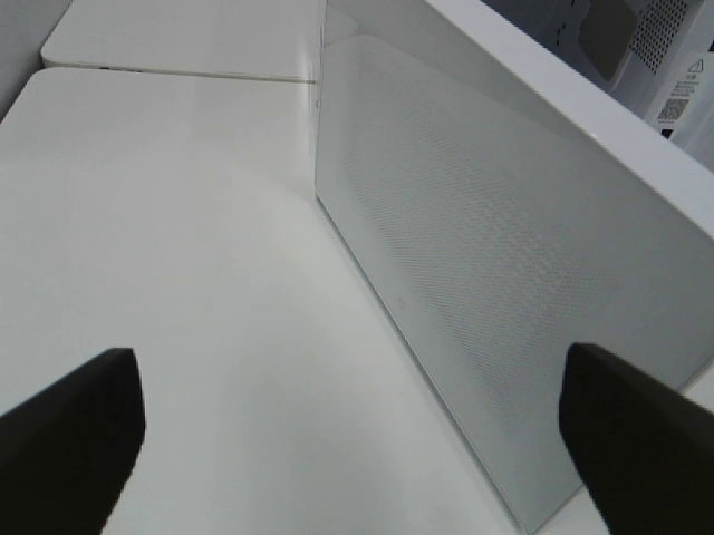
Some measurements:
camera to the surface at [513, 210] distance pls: 26.8 centimeters
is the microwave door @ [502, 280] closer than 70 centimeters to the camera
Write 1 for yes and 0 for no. 1
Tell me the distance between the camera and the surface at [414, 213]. 36.3 centimeters
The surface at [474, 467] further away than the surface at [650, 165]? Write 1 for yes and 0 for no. 1
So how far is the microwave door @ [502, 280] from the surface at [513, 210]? 4.4 centimeters
